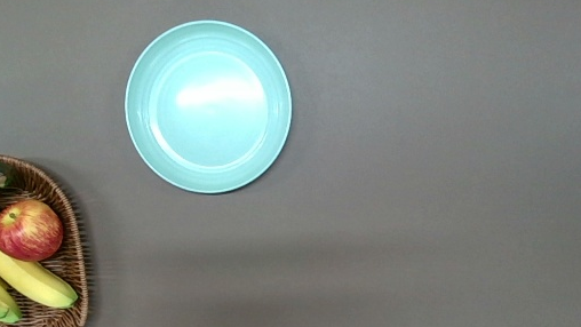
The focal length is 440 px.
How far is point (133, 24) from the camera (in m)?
0.53
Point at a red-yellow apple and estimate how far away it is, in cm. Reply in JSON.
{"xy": [28, 231], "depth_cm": 51.7}
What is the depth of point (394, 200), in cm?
55.0
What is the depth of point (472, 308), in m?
0.57
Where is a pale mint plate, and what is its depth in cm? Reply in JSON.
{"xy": [207, 94], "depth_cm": 53.8}
